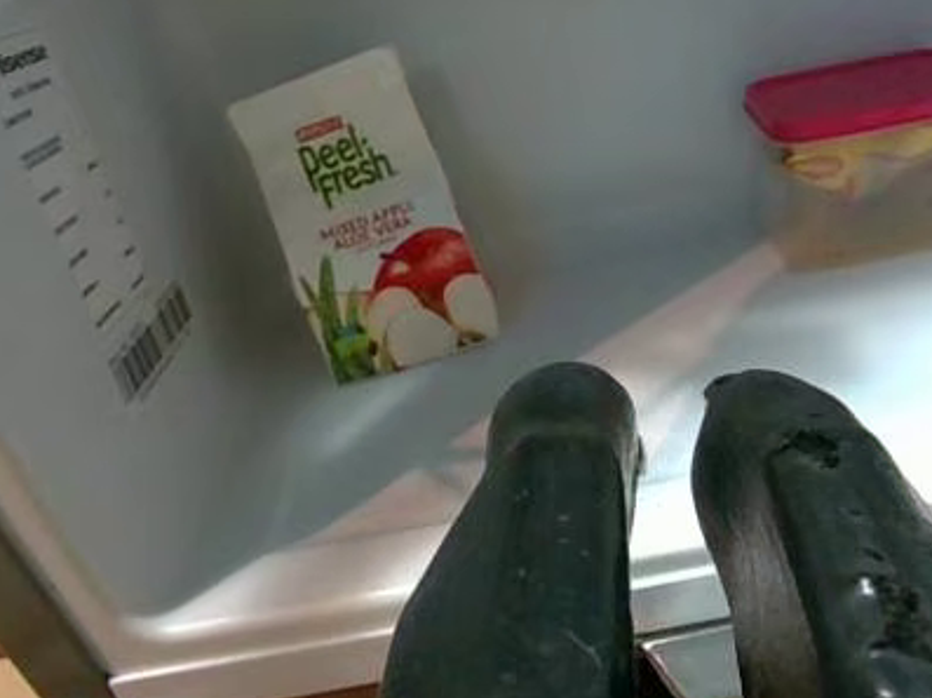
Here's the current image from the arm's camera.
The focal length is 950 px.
(1) Quick question, how long is the snack bag at 390,285?
1. 2.3 inches
2. 4.8 inches
Solution: 2
(2) Is the snack bag at 390,285's width bigger than 2.2 inches?
1. Yes
2. No
Solution: 1
(3) How much distance separates the camera from the red-lidded container at 876,142?
1. 8.4 inches
2. 15.3 inches
Solution: 2
